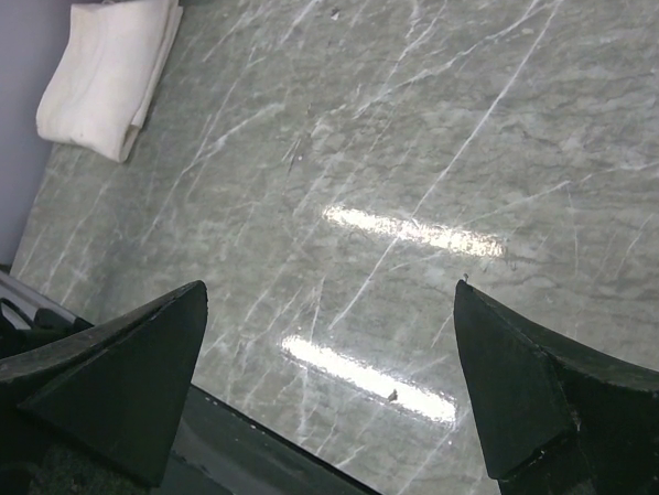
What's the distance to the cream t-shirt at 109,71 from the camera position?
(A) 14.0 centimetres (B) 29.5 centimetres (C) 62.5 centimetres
(C)
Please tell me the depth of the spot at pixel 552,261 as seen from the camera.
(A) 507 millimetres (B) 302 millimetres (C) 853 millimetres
(B)
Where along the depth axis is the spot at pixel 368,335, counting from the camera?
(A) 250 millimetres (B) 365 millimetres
(B)
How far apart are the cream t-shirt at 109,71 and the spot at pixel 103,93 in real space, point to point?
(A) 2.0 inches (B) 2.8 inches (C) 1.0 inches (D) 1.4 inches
(D)
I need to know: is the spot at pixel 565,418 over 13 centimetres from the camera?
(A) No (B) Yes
(A)
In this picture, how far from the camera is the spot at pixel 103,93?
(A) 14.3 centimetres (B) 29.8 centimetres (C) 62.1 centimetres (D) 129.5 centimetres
(C)
